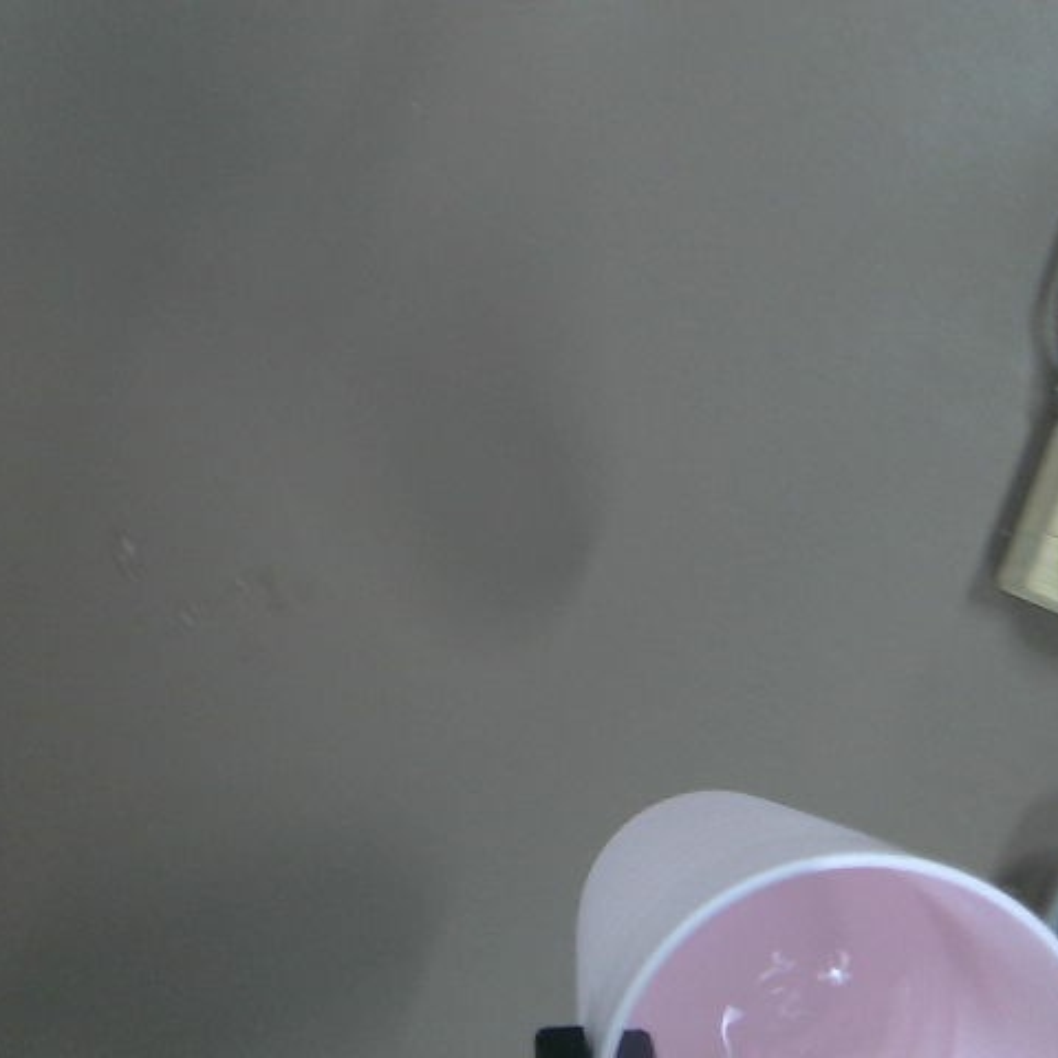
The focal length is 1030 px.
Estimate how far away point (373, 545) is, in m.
0.32
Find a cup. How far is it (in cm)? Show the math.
Location: (907, 975)
Edge pixels: (578, 924), (1043, 924)
Apparent size = 1043 − 578 = 465 px
True size ≈ 8.5 cm
Distance from the camera = focal length × true size ÷ apparent size = 1030 × 8.5 ÷ 465 = 18.8 cm
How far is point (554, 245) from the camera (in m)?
0.32
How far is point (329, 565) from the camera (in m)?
0.32
